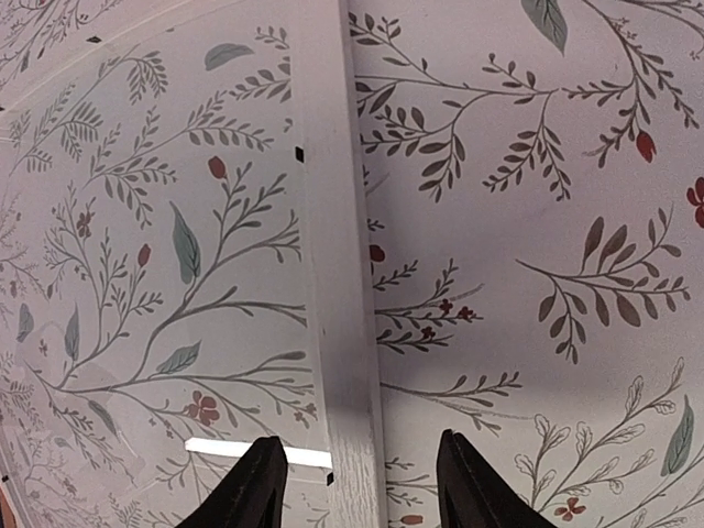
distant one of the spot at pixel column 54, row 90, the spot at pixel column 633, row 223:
spot at pixel column 54, row 90
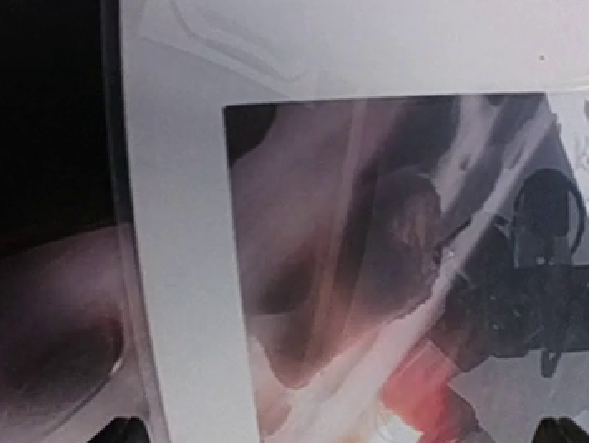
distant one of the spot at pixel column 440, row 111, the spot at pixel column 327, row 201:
spot at pixel column 440, row 111
